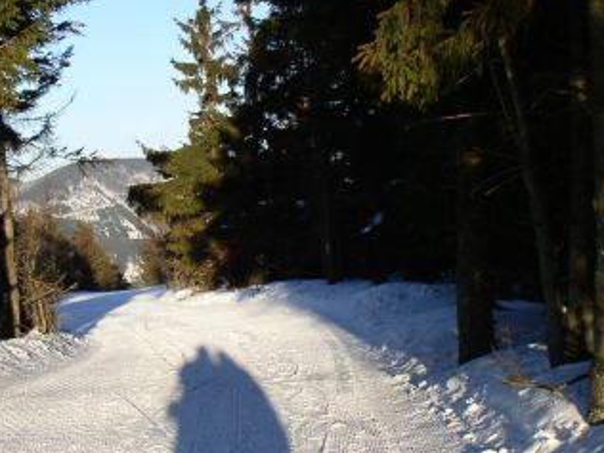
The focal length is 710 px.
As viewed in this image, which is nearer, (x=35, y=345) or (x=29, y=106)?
(x=35, y=345)

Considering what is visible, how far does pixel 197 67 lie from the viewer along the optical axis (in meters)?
28.4

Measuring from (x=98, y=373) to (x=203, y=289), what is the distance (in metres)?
17.7

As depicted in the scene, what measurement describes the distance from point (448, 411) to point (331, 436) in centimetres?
153

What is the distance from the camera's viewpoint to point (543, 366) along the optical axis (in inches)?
332

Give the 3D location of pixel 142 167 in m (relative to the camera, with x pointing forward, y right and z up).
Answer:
(33.89, -7.78, 2.87)

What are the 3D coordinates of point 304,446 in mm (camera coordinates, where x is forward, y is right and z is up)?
(6706, 5, -2060)

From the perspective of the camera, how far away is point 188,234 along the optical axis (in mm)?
29126

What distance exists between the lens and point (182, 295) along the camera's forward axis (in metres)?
28.4

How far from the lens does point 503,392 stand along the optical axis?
770cm

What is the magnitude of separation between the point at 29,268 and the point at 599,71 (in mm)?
15203

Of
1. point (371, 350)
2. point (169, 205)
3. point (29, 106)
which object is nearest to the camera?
point (371, 350)

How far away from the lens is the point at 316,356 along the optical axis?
12.1 meters

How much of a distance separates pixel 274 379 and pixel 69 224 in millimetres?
61558

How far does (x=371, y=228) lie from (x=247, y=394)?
49.4 feet

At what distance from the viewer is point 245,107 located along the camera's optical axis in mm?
26552

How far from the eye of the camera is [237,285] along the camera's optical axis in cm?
3005

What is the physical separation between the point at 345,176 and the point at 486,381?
16.9 meters

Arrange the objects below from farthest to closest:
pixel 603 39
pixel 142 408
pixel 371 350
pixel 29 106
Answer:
pixel 29 106 → pixel 371 350 → pixel 142 408 → pixel 603 39

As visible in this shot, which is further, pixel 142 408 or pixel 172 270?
pixel 172 270

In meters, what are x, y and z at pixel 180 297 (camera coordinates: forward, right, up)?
(28.08, -4.90, -2.85)

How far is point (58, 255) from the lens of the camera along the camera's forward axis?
50228mm

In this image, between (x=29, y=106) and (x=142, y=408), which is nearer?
(x=142, y=408)
